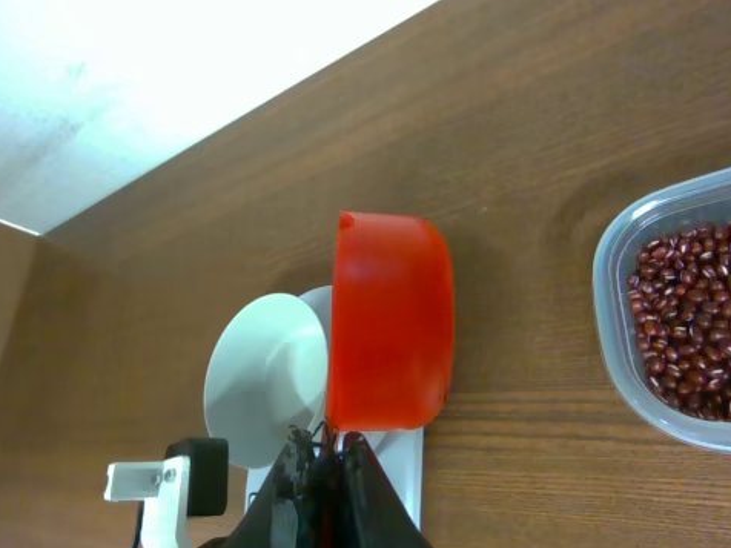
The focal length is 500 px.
(1) Distance between pixel <664, 505> and the tub @ <616, 336> please
Answer in m. Roughly is fine.
Solution: They're about 0.10 metres apart.
(2) Distance between pixel <36, 346> and pixel <456, 106> please
Answer in m. Roughly is fine.
Solution: They're about 0.78 metres apart.
(3) Distance between pixel <13, 372> and pixel <214, 366> please
Answer in m. Roughly is fine.
Solution: They're about 0.69 metres apart.
(4) Distance between pixel <539, 25> and pixel <697, 409> please
Answer in m. Roughly is fine.
Solution: They're about 0.33 metres apart.
(5) Compared to pixel <697, 409>, how much farther from the lens is pixel <36, 346>? Answer in m. Roughly is fine.
Solution: By about 0.58 metres.
(6) Please report the distance between the lens and the tub @ <616, 336>. Answer in m. Roughly is fine.
Solution: Its depth is about 0.23 metres.
(7) the camera and pixel <539, 25> less than 0.7 metres apart?
Solution: yes
